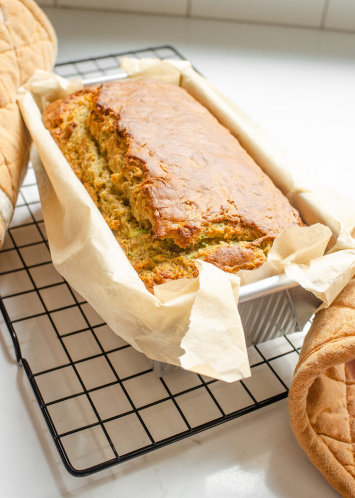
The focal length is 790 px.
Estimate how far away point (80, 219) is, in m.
0.518
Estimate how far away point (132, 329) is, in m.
0.470
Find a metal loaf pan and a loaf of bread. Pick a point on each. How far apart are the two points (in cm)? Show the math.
Metal loaf pan: at (264, 295), depth ≈ 47.8 cm
Loaf of bread: at (168, 179), depth ≈ 53.2 cm
Difference in the image plane ≈ 9.5 cm
Depth difference = 53.2 - 47.8 = 5.4 cm
Straight-line distance = √(difference in the image plane² + depth difference²) = √(9.5² + 5.4²) = 10.9 cm
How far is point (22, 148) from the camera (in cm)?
61.0
